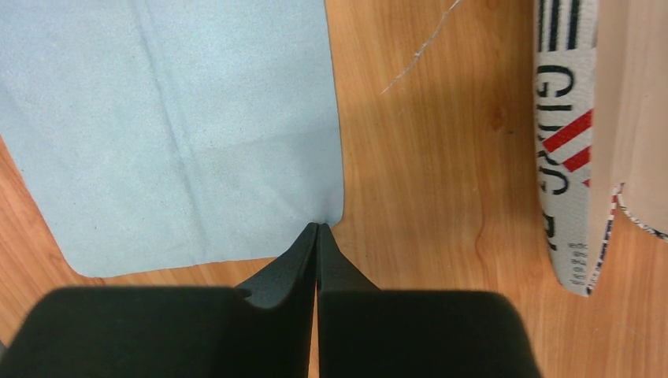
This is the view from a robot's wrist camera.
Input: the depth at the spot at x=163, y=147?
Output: That's 13.8 centimetres.
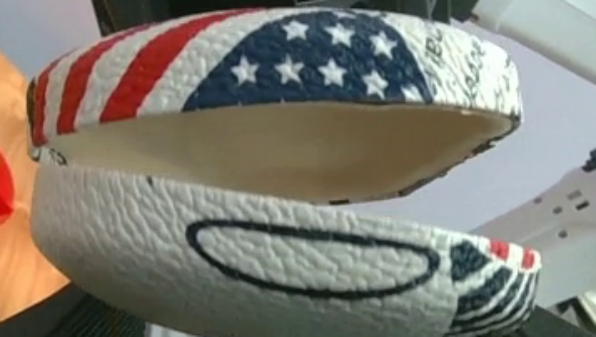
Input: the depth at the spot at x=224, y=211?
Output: That's 7.2 centimetres.
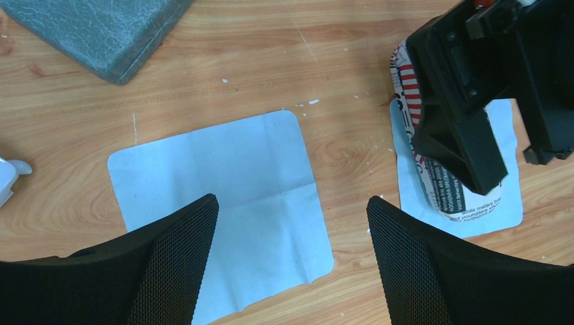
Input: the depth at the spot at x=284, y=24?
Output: That's 22.9 centimetres.
